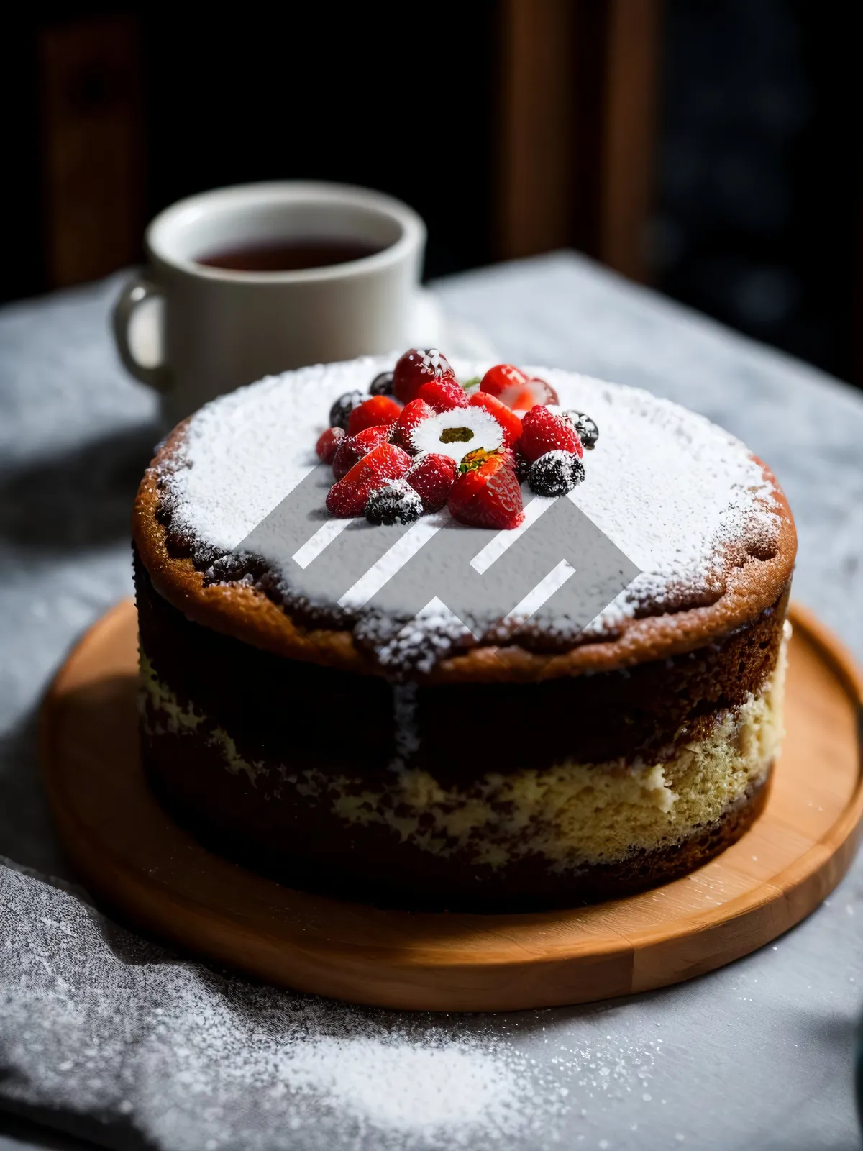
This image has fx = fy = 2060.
Is it the case that the strawberry at [366, 480] lies farther from the camera than the white ceramic mug?
Answer: no
In the actual world, the cake at [460, 632] is how far from the strawberry at [366, 480]?
Answer: about 6.4 centimetres
How far away does the cake at [460, 632] sit from the point where this was shot?
Answer: about 53.0 centimetres
From the camera's viewpoint, is point [387, 959] closer in than point [351, 239]?
Answer: yes
Point [151, 357] further away than point [719, 921]?
Answer: yes
